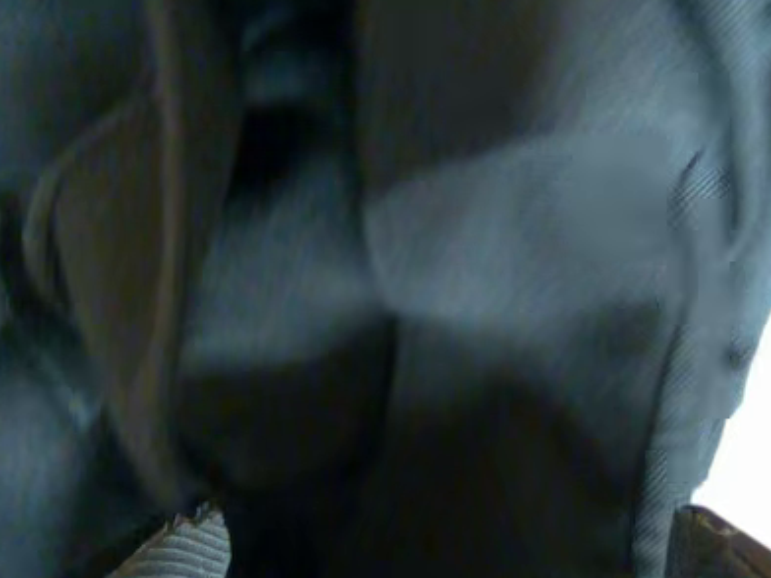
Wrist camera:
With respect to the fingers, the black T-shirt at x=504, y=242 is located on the right.
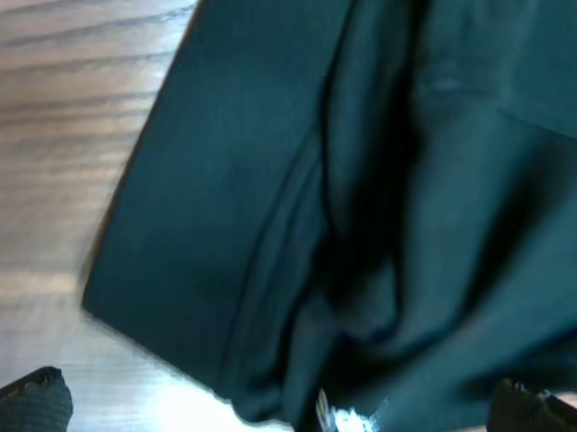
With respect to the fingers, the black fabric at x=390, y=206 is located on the right.
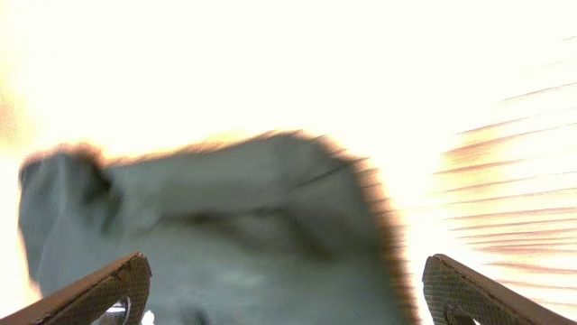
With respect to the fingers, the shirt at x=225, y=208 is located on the left.
